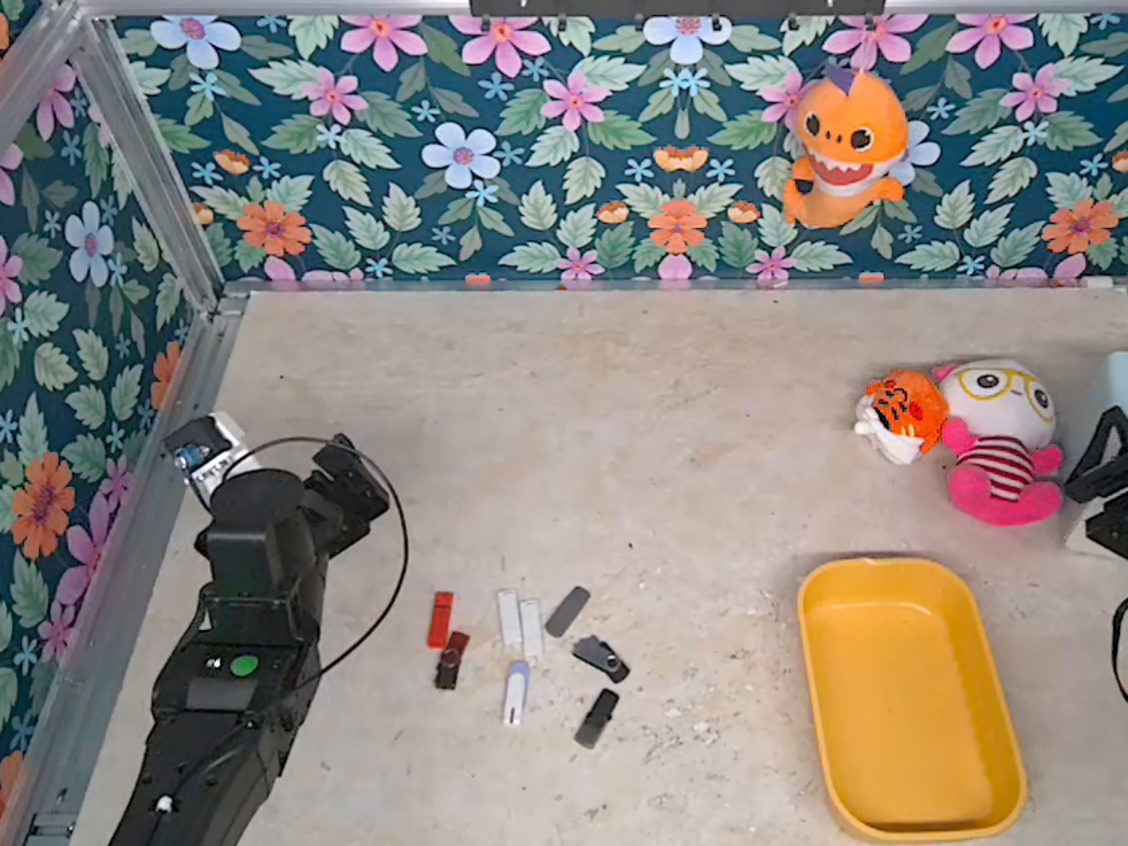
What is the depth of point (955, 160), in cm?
113.7
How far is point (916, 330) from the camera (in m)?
1.189
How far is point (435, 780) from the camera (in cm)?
86.0
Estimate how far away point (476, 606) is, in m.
0.959
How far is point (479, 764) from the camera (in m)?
0.867
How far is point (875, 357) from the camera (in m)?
1.172
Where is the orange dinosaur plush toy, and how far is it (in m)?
(852, 137), 0.983 m
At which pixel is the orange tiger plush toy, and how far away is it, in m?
(900, 414), 1.027 m
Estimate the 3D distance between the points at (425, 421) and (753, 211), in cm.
46.1
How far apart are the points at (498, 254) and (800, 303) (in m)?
0.382
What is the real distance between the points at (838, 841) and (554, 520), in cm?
40.2
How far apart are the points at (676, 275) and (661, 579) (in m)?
0.437
